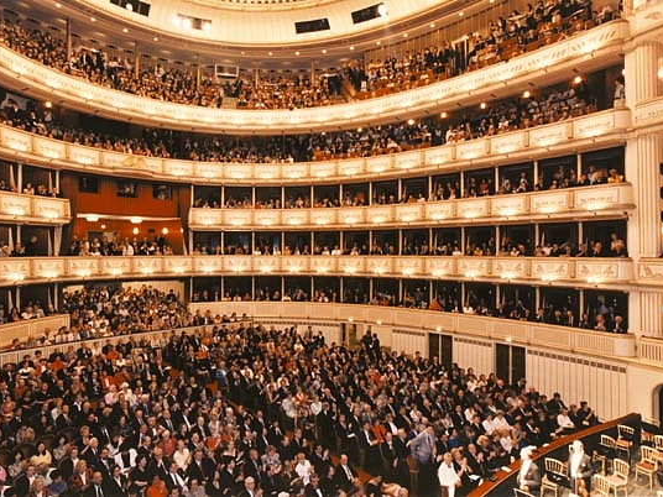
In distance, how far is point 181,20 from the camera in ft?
82.9

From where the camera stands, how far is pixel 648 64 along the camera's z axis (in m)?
14.4

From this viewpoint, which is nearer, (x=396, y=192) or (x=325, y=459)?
(x=325, y=459)

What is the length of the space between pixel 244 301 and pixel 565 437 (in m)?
16.9

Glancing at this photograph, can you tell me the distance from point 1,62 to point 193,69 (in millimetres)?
11979

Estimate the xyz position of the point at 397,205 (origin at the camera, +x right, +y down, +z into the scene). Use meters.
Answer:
(2.90, -1.87, 22.60)

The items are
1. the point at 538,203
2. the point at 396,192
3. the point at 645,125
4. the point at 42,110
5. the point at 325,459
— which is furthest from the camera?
the point at 396,192

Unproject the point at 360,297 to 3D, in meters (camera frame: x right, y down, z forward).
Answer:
(1.36, 2.29, 24.13)

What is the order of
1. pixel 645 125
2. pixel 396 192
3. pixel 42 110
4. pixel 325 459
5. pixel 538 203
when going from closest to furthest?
pixel 325 459
pixel 645 125
pixel 538 203
pixel 42 110
pixel 396 192

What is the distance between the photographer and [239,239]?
2701 cm

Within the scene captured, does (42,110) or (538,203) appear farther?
(42,110)

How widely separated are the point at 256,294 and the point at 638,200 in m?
17.3

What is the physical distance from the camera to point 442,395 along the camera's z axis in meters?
14.1

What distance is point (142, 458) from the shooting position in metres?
10.2

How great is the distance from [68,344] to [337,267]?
1173cm

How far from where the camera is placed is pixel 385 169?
23.1 metres

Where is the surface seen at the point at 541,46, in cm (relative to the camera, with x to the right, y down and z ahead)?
(723, -697, 1781)

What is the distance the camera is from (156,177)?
23.8m

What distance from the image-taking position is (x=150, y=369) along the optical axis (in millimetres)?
15979

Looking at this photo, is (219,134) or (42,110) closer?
(42,110)

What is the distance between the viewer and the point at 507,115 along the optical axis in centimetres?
2032

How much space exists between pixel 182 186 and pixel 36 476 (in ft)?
60.0

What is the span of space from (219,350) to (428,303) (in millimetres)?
9069
